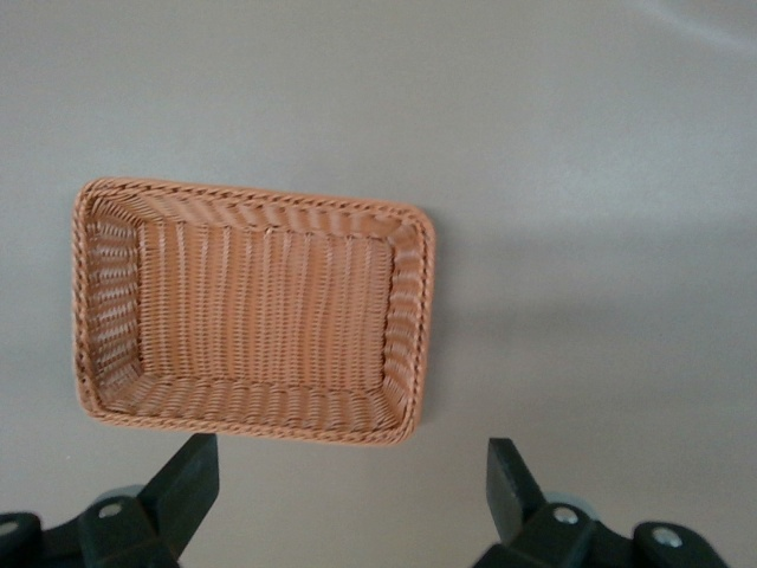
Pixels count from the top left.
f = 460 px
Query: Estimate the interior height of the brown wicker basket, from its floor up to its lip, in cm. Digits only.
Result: 5.8
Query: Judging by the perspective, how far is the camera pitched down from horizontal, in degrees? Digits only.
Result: 83
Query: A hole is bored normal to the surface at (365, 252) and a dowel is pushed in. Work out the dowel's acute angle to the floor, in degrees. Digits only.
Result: 89
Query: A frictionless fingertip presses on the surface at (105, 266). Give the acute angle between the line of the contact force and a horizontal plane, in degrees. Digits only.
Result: 23
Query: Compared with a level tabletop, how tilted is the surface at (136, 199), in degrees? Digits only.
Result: 66
